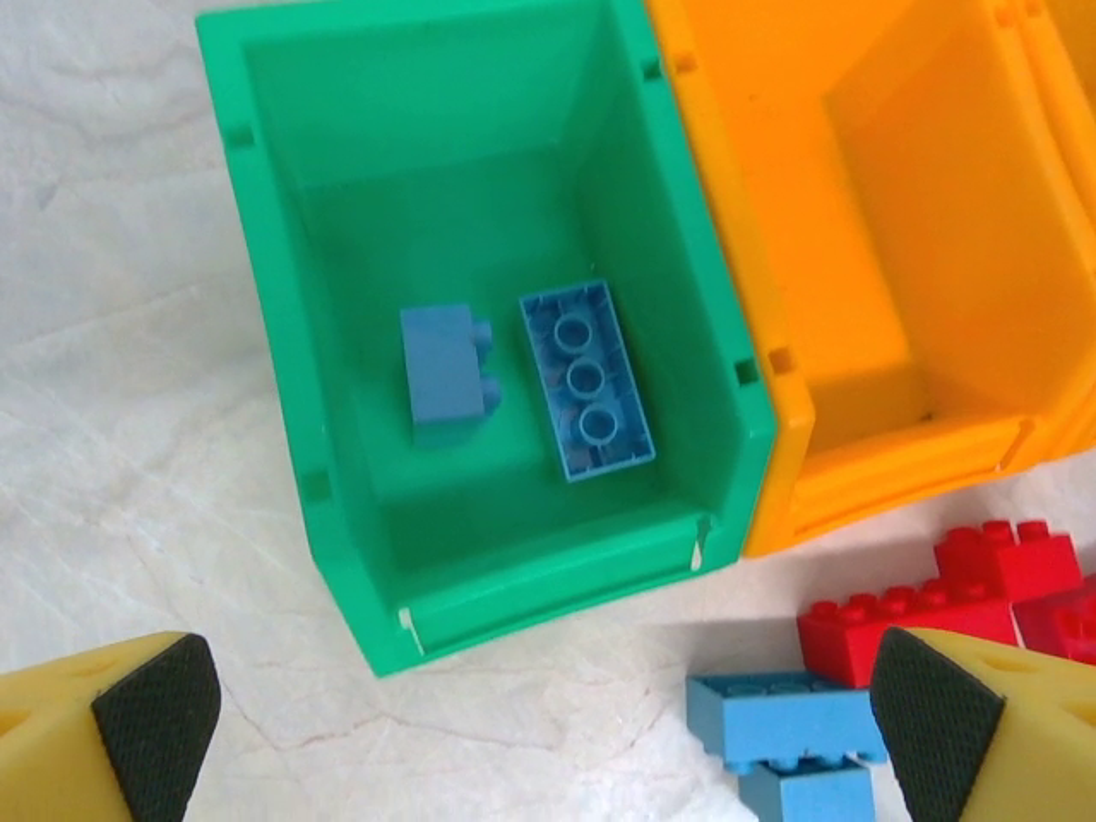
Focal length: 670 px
Input: Width of the blue lego at pixel x=591, y=394 please. No need to be exact.
Output: 3cm
Input: How far does the blue lego at pixel x=591, y=394 sit from the blue brick at pixel x=819, y=792? No need to be exact.
Output: 15cm
Input: Would you mind estimating how wide the red lego at pixel x=1036, y=565 is? No need to be exact.
Output: 3cm
Input: Order the green container and the blue brick at pixel x=819, y=792 by distance to the camera: which is closest?
Output: the blue brick
Input: What is the length of the blue lego at pixel x=591, y=394 at its widest or tallest, whichever is longer? No need to be exact.
Output: 6cm
Input: Estimate the distance between the camera and the red lego at pixel x=1036, y=565. No need to be exact.
Output: 24cm
